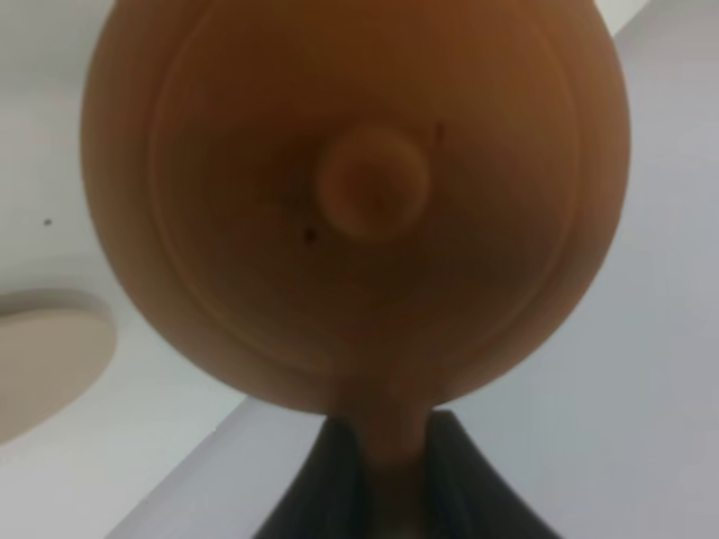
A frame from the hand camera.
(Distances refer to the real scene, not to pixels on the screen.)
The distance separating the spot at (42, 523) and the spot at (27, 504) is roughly 0.06 m.
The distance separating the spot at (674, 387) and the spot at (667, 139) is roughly 0.18 m.
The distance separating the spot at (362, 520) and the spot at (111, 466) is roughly 0.43 m.
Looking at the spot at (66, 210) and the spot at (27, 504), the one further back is the spot at (27, 504).
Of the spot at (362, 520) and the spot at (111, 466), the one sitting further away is the spot at (111, 466).
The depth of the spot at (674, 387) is 0.50 m.
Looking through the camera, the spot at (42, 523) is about 0.50 m away.
